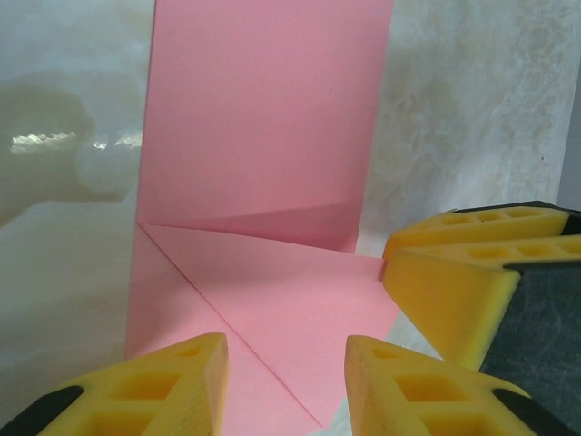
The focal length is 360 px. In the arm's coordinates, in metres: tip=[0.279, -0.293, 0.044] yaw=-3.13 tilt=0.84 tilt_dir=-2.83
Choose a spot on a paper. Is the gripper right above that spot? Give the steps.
Paper: pixel (263, 94)
Spot straight below the gripper: (222, 315)
Error right in the picture: about 0.018 m
Error up in the picture: about 0.068 m
Picture right, in the arm's axes = (cos(yaw), sin(yaw)) = (cos(-3.13), sin(-3.13)) = (-1.000, -0.012)
Picture up, in the arm's axes = (-sin(yaw), cos(yaw)) = (0.012, -1.000)
Move = error right * picture right + error up * picture up = 0.018 * (-1.000, -0.012) + 0.068 * (0.012, -1.000) = (-0.017, -0.068) m
New position = tip + move = (0.279, -0.293) + (-0.017, -0.068) = (0.262, -0.361) m
Length of the move = sqrt((-0.017)^2 + (-0.068)^2) = 0.070 m
Lined up (within 0.02 m)? 0.070 >= 0.02, so no
